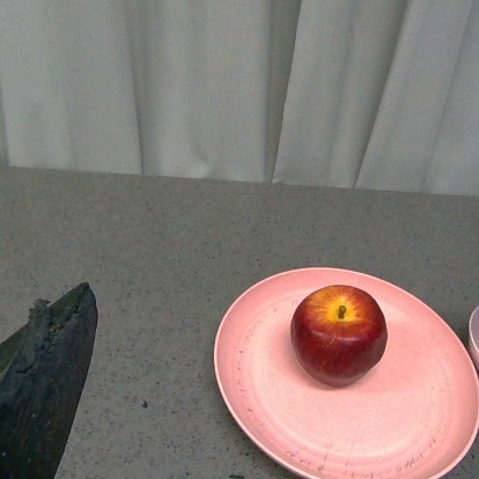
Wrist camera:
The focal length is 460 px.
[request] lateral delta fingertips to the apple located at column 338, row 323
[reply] It comes to 6.9 cm right.
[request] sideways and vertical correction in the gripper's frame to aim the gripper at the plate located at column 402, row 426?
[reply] The gripper should go 12.1 cm right and 26.8 cm down.
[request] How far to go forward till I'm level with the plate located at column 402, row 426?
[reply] 15.7 cm forward.
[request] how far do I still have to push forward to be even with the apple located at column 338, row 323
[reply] Approximately 20.0 cm.
